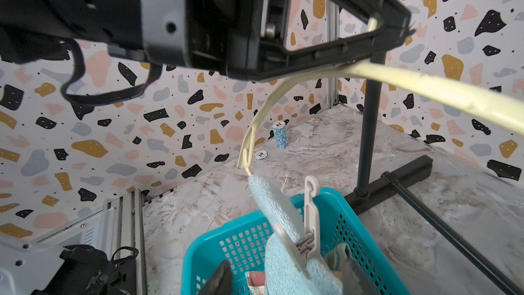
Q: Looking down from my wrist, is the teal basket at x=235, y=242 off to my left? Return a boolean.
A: True
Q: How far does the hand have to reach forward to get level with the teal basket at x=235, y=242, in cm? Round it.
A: Approx. 18 cm.
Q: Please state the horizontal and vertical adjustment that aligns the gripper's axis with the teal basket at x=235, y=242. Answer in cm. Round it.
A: Left: 9 cm / down: 19 cm.
